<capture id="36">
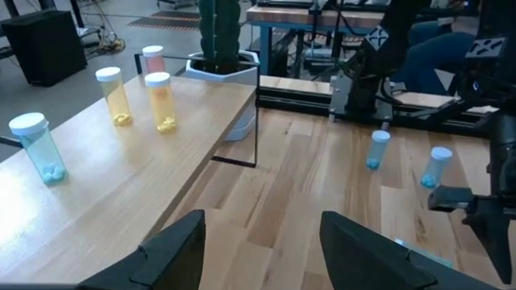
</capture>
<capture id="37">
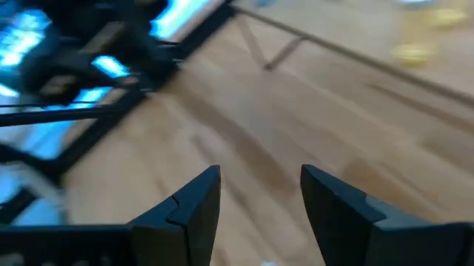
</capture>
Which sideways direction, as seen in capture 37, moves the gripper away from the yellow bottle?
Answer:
left
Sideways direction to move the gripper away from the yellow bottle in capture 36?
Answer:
right
